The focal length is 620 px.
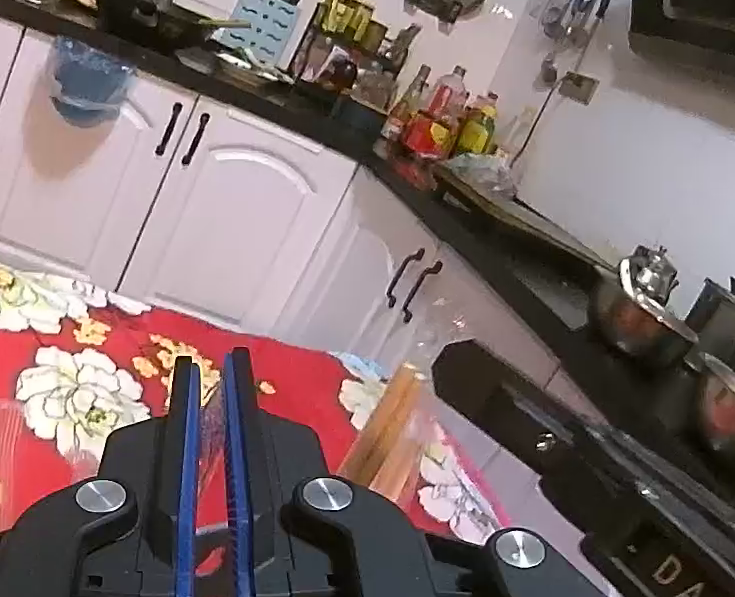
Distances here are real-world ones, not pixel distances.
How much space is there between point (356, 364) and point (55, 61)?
0.883 meters

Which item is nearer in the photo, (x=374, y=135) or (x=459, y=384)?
(x=459, y=384)

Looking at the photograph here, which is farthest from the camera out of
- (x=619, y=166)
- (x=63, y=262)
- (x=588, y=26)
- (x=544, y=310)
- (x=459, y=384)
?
(x=588, y=26)

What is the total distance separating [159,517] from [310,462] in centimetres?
2.6

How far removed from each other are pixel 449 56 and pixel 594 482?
1.979 m

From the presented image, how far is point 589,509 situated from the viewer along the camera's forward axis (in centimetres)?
12.5

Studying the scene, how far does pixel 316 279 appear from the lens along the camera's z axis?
4.818 feet

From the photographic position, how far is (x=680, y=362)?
746 mm

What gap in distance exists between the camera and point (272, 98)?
1.330 meters

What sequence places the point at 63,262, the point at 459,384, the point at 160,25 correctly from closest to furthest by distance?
1. the point at 459,384
2. the point at 160,25
3. the point at 63,262

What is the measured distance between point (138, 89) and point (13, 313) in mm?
905

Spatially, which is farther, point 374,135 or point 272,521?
point 374,135

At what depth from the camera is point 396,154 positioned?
1.540 metres

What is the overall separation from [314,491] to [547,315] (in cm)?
76.8

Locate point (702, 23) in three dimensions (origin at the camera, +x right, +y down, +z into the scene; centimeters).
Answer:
(81.4, -57.3, 116.7)

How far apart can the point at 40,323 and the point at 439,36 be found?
175.2 centimetres

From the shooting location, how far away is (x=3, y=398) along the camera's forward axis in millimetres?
365

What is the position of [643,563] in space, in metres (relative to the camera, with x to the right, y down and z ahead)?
(0.059, 0.053, 0.108)

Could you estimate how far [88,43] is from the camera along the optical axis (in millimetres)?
1095

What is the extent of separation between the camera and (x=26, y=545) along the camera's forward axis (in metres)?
0.063

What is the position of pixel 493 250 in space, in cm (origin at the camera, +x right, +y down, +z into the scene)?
(20.2, -7.2, 96.9)

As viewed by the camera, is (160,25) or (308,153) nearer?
(160,25)

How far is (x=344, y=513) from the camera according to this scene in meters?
0.079
